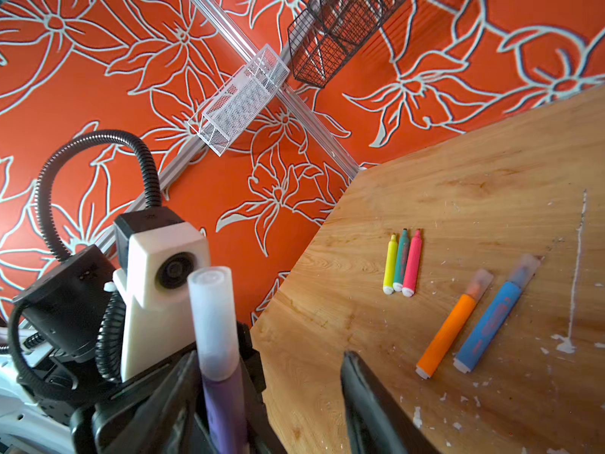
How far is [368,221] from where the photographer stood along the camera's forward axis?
60.8 cm

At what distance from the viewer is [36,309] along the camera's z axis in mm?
144

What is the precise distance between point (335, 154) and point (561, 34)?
20.86 inches

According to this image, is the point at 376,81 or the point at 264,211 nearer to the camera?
the point at 376,81

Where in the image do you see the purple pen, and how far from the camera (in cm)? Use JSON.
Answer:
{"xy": [222, 405], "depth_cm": 9.2}

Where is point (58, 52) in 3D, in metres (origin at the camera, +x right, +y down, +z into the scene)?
(-0.601, -0.402, 0.541)

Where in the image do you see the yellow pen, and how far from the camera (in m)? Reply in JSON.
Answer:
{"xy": [391, 263], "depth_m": 0.438}

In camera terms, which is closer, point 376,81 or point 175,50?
point 376,81

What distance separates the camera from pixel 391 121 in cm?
67.4

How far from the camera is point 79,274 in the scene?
15.6 cm

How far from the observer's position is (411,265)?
1.330 ft

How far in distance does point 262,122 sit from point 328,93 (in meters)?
0.206

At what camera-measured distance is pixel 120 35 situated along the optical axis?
0.602 metres

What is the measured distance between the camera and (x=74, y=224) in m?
0.549

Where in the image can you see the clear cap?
(212, 314)

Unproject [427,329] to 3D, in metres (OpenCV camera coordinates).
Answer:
(0.149, 0.116, 0.336)

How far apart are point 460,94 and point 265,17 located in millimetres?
490

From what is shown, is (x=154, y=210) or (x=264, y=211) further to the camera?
(x=264, y=211)

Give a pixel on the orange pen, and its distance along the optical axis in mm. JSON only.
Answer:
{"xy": [446, 334], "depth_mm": 304}

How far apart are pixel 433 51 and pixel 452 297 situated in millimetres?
430

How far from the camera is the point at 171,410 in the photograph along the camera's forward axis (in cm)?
6.7
